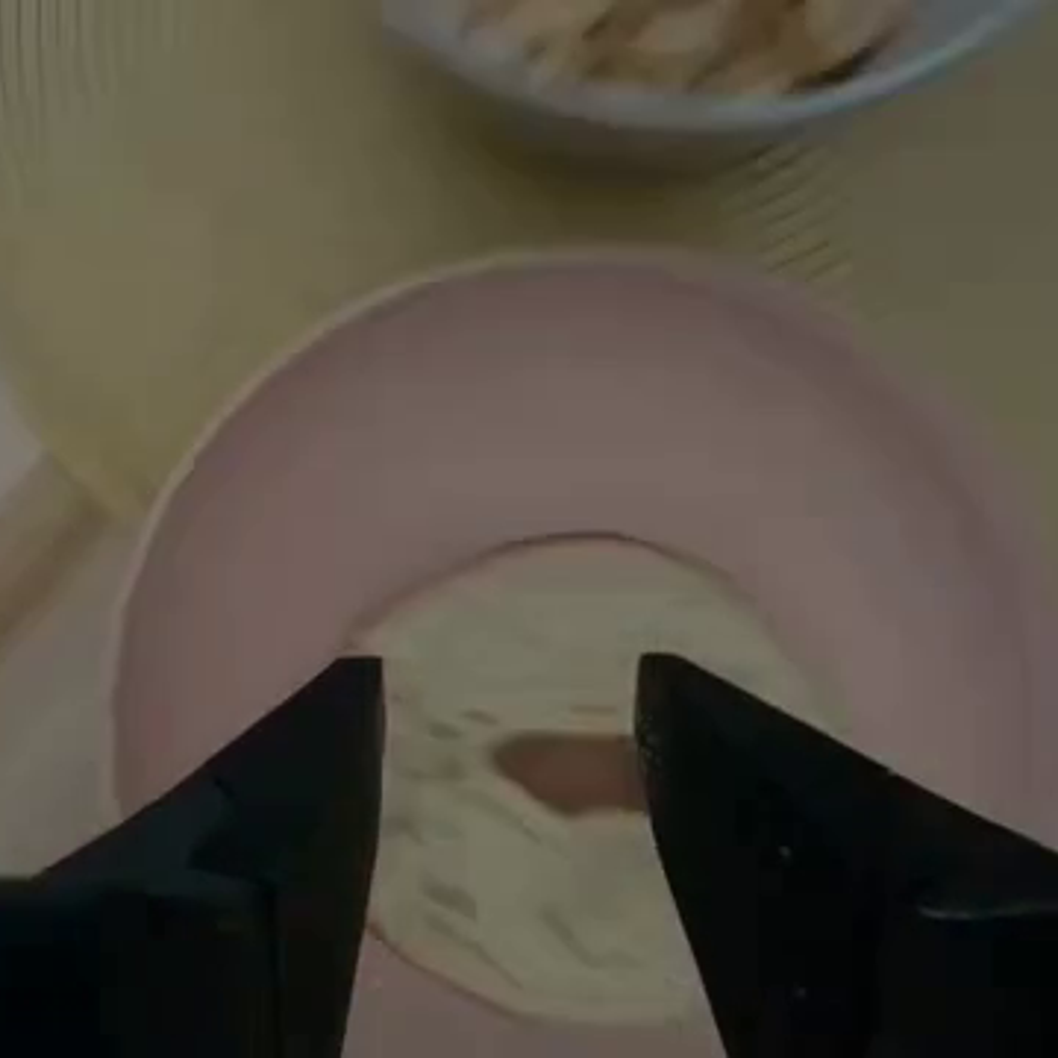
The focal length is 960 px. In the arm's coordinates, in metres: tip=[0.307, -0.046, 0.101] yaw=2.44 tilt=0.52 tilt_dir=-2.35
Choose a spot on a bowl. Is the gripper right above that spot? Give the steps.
Bowl: at (589, 119)
Going straight down, the gripper lands at: (460, 703)
Error right in the image ≈ 0.019 m
Error up in the image ≈ 0.102 m
Image right, in the arm's axes = (cos(yaw), sin(yaw)) = (cos(2.44), sin(2.44)) = (-0.764, 0.645)
Image up, in the arm's axes = (-sin(yaw), cos(yaw)) = (-0.645, -0.764)
Move = error right · image right + error up · image up = 0.019 · (-0.764, 0.645) + 0.102 · (-0.645, -0.764) = (-0.080, -0.066) m
Target = tip + move = (0.307, -0.046) + (-0.080, -0.066) = (0.227, -0.112) m
Length of the move = √((-0.080)² + (-0.066)²) = 0.104 m
Lined up (within 0.02 m)? 0.104 ≥ 0.02, so no
